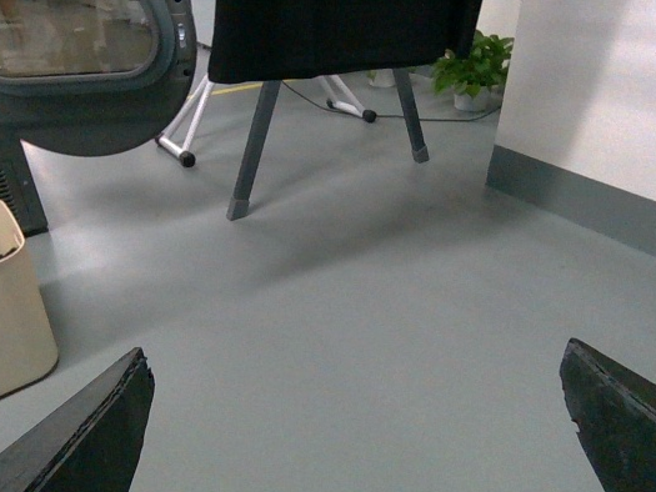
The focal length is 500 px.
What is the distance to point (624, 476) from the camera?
85mm

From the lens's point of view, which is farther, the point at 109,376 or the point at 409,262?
the point at 409,262

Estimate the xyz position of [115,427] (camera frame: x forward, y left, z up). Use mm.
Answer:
(81, 35, -30)

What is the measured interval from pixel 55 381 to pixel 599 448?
0.913m

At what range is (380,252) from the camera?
114.4 centimetres

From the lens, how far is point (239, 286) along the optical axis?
101.5 centimetres

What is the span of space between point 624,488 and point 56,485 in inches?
3.51

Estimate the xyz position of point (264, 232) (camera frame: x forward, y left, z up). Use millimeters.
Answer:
(1213, 157, 32)

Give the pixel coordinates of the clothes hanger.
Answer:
(341, 3)

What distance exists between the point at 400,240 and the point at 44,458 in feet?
3.778

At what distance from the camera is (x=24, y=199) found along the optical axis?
3.516ft

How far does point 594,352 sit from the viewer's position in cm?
9.5

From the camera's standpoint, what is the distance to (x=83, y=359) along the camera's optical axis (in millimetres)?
843

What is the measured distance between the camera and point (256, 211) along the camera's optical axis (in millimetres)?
1303

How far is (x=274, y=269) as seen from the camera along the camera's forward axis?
3.525ft
